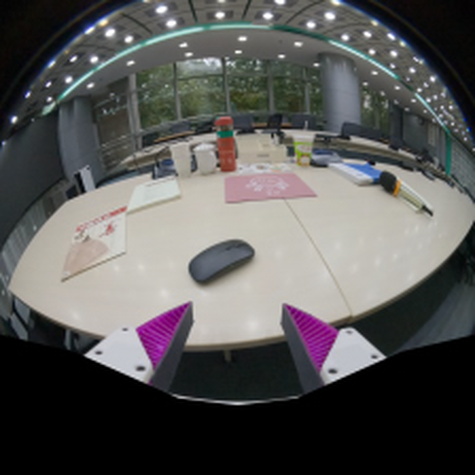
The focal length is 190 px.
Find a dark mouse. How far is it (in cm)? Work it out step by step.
Location: (215, 261)
Edge pixels: (192, 272), (249, 244)
Apparent span = √((249 − 192)² + (272 − 244)²) = 64 px
Real span ≈ 10.4 cm
Distance = focal length × real span ÷ apparent span = 190 × 10.4 ÷ 64 = 30.9 cm
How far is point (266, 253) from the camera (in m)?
0.318
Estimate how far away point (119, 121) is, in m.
3.680
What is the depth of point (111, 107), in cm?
328.4
